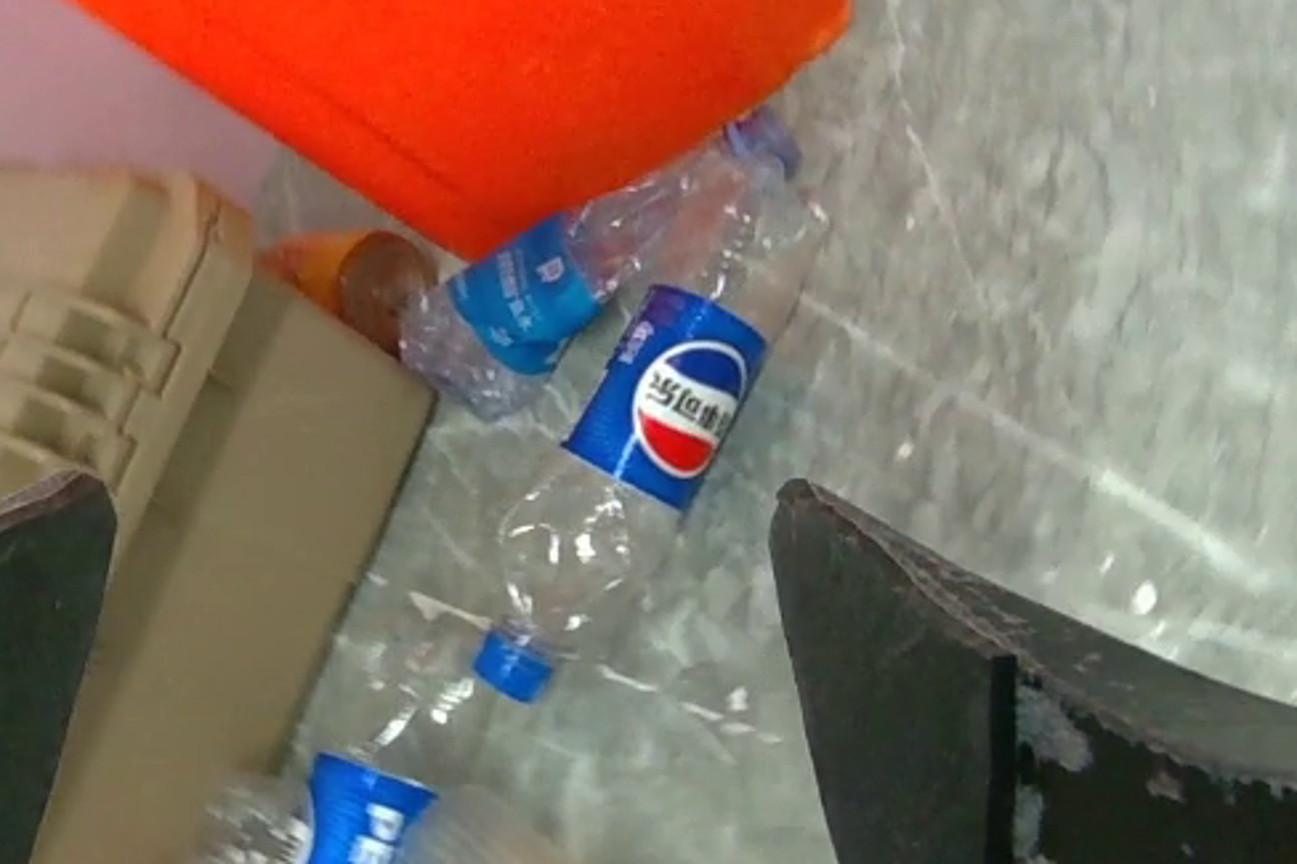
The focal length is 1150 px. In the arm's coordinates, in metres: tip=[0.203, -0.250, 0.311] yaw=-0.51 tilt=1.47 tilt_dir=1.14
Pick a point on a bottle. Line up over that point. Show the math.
Bottle: pixel (591, 519)
Spot straight below the gripper: (1025, 836)
Gap right in the picture ≈ -0.119 m
Gap up in the picture ≈ 0.117 m
Picture right, in the arm's axes = (cos(yaw), sin(yaw)) = (cos(-0.51), sin(-0.51)) = (0.873, -0.488)
Picture up, in the arm's axes = (-sin(yaw), cos(yaw)) = (0.488, 0.873)
Move = gap right × picture right + gap up × picture up = -0.119 × (0.873, -0.488) + 0.117 × (0.488, 0.873) = (-0.047, 0.160) m
New position = tip + move = (0.203, -0.250) + (-0.047, 0.160) = (0.156, -0.090) m
Distance to move = √((-0.047)² + 0.160²) = 0.167 m
Lined up before moving (within 0.02 m)? 0.167 ≥ 0.02, so no
